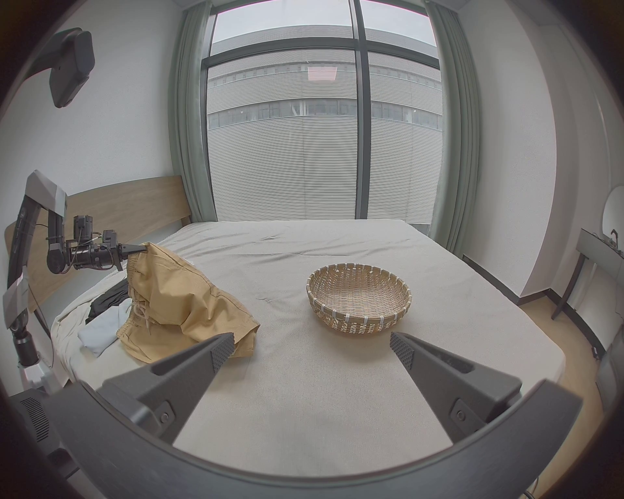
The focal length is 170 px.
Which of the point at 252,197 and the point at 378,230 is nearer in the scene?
the point at 378,230

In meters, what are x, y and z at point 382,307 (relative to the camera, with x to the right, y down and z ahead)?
(0.202, 0.165, 0.443)

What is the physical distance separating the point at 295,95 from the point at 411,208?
4.619ft

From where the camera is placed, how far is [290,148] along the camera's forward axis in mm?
1300

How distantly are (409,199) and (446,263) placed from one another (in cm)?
86.0

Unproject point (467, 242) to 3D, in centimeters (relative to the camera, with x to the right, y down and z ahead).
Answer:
(144.7, -6.5, 121.8)

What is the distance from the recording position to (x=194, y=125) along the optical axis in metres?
1.032

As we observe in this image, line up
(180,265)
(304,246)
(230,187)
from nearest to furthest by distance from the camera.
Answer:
(180,265) < (304,246) < (230,187)

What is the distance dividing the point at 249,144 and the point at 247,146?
0.023 meters

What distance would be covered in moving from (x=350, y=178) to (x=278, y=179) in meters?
0.633

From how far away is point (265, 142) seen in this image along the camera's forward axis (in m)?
1.279

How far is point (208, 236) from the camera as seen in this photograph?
1.049 meters

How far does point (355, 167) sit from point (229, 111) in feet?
4.112

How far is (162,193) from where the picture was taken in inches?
40.85

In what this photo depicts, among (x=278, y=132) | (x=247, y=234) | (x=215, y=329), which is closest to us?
(x=215, y=329)

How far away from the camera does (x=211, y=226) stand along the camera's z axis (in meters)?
1.268

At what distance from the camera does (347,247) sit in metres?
0.846

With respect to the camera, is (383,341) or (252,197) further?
(252,197)

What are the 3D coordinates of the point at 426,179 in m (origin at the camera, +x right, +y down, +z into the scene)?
(1.009, -0.615, 1.233)

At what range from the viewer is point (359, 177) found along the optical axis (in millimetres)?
1316

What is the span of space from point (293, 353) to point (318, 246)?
1.926ft

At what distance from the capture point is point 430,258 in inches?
28.11

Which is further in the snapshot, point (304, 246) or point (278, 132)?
point (278, 132)
